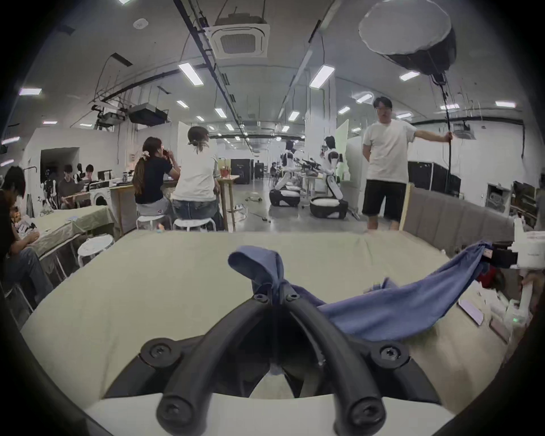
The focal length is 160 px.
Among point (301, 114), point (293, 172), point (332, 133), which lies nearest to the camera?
point (293, 172)

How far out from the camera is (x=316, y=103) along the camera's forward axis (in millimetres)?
4770

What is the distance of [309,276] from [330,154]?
2.594m

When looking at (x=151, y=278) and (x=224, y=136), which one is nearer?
(x=151, y=278)

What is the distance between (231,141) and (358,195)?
6491 millimetres

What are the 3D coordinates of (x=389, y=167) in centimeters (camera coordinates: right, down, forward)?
(111.2, -48.8, 123.3)

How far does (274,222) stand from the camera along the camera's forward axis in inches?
99.95

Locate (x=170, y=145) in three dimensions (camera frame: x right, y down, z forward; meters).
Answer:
(-4.092, -2.909, 5.174)

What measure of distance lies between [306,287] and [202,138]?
1387 mm

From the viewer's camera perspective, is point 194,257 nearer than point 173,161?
Yes

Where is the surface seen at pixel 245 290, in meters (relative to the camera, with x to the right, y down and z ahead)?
(-0.086, 0.224, 0.462)

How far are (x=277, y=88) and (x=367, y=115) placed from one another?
4172 mm

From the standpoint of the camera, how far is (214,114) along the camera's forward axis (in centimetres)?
633.1

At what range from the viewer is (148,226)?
1158mm

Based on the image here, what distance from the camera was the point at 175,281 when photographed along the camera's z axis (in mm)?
459

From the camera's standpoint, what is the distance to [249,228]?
7.365ft

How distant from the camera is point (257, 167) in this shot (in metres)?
7.388

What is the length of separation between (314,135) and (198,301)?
5996 millimetres

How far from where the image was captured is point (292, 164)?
3.394m

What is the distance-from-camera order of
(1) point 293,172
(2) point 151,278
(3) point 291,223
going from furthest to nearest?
(1) point 293,172
(3) point 291,223
(2) point 151,278

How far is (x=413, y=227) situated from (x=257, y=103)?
821.2cm

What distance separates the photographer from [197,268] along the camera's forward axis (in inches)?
21.72

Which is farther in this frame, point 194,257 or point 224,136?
point 224,136
